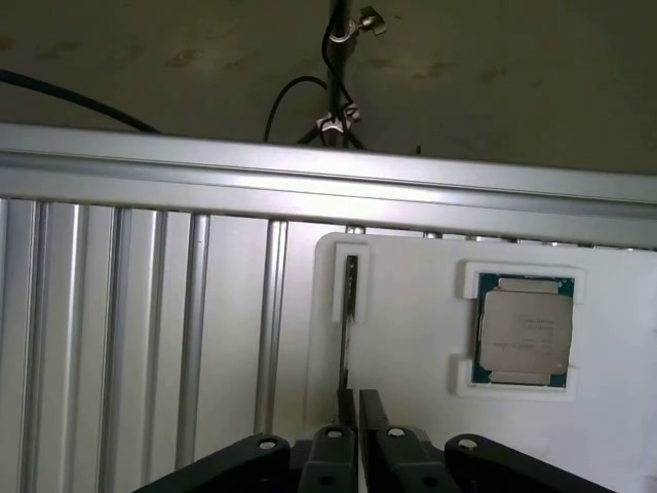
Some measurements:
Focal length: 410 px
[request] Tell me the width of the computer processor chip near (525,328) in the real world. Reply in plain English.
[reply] The width of the computer processor chip near (525,328) is 0.044 m.
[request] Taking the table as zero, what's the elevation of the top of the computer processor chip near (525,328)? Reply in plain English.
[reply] Measured up from the table, the highest point of the computer processor chip near (525,328) is at 0.021 m.
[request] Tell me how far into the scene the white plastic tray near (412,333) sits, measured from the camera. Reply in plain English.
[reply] The camera sees the white plastic tray near (412,333) at a depth of 0.200 m.
